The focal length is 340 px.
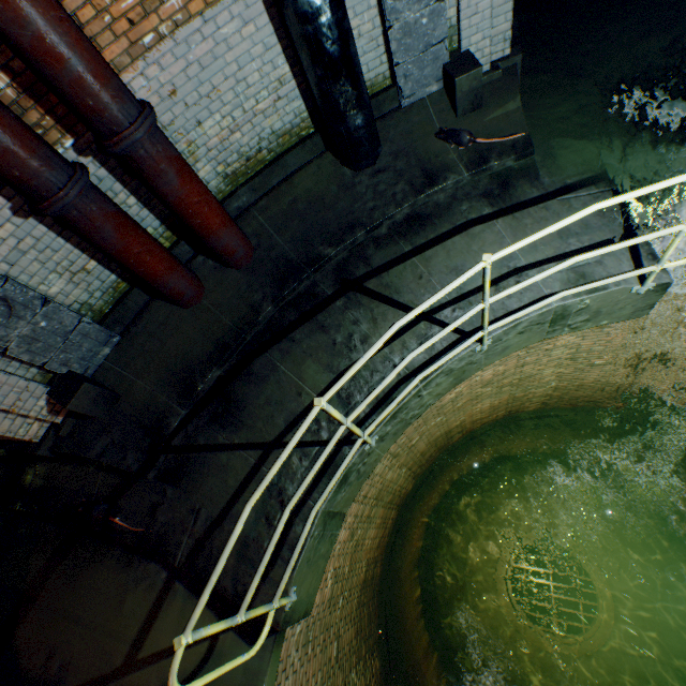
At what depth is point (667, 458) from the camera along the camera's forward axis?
7773 mm

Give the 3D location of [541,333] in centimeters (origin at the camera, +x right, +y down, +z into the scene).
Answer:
(209, -10, 361)

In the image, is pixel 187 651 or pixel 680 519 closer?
pixel 187 651

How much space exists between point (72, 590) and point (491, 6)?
798 cm

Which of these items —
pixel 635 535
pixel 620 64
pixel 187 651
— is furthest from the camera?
pixel 635 535

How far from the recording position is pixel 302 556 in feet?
9.65

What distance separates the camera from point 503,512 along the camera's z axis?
11.8m

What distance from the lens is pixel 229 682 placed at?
3055 mm

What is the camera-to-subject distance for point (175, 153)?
3.39m

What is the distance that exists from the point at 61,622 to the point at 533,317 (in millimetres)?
5730

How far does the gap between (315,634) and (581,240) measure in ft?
17.8

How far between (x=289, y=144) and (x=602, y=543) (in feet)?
45.7

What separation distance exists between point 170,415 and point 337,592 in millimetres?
3398

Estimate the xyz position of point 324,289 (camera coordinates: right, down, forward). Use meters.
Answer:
(-0.23, -0.65, 4.19)

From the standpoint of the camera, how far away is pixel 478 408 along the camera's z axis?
21.0ft

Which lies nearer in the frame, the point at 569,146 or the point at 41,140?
the point at 41,140

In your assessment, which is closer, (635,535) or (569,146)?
(569,146)

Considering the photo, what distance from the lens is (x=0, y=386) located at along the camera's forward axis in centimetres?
356

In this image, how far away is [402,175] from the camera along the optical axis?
4426 millimetres

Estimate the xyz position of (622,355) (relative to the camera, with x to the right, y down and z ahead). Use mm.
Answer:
(4073, 180, 5004)

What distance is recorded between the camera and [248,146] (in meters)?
4.32

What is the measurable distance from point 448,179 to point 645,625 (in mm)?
13383

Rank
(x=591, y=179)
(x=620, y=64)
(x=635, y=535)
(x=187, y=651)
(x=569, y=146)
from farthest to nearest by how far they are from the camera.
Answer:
(x=635, y=535), (x=620, y=64), (x=569, y=146), (x=591, y=179), (x=187, y=651)
